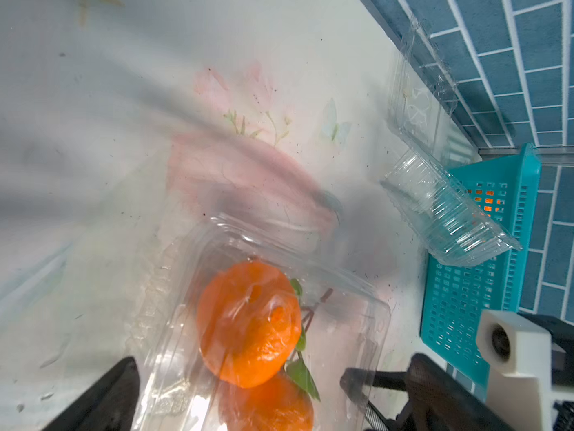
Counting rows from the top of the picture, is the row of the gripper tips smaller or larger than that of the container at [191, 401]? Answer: smaller
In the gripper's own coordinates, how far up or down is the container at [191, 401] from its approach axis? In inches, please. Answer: down: 3.7 inches
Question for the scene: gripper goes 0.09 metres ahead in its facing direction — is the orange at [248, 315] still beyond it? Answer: nope
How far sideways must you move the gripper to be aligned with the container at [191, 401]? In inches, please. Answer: left: 2.1 inches
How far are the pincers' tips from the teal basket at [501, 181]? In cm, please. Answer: around 43.2 centimetres
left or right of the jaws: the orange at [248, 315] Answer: left
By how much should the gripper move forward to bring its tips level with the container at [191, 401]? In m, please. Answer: around 0.040 metres
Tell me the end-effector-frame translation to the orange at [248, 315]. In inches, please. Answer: left: 0.5 inches, then down: 1.0 inches, then forward: 1.6 inches
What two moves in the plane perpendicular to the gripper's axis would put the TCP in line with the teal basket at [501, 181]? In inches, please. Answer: right: 12.4 inches, then down: 2.3 inches
